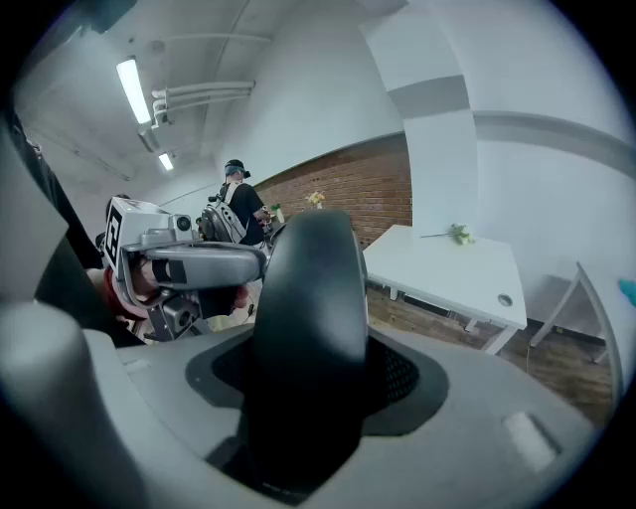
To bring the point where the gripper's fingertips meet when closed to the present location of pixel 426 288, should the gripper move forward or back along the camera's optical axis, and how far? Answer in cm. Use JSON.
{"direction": "forward", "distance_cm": 39.9}

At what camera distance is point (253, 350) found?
0.08 meters

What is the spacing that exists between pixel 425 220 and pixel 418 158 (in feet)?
1.22

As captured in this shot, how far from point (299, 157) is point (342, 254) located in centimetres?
160.2

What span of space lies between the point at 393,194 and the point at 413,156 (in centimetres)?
36.6

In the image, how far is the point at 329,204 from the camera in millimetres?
1509

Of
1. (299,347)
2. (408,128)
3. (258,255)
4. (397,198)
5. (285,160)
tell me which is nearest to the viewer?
(299,347)

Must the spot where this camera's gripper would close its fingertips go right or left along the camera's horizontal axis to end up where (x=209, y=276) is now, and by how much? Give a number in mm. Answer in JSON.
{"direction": "left", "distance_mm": 79}

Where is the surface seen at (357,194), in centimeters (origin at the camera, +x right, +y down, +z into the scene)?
(35.4, -54.6, 123.9)

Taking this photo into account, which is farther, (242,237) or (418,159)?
(242,237)

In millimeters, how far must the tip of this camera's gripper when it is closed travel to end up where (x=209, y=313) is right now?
122

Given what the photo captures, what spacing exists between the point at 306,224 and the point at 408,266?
684 mm

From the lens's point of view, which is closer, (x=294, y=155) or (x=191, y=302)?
(x=191, y=302)

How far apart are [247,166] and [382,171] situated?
80.94 inches

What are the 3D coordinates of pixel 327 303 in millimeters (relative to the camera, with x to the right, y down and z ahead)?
(6, 26, 81)

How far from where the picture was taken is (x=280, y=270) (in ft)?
0.30

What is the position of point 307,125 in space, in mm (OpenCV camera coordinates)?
(-85, -1171, 1093)

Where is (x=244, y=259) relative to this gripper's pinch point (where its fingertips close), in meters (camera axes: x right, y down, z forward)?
(-0.049, -0.050, 0.003)

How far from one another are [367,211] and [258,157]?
1.65 meters

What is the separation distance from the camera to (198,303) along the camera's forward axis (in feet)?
0.45

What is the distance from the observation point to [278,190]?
76.45 inches

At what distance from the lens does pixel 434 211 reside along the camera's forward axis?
2.439 feet

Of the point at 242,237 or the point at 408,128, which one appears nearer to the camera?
the point at 408,128

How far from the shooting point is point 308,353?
72 millimetres

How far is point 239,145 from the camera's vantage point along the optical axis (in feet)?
6.30

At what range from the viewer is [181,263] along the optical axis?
0.10m

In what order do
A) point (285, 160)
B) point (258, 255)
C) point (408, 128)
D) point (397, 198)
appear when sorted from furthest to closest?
point (285, 160) → point (397, 198) → point (408, 128) → point (258, 255)
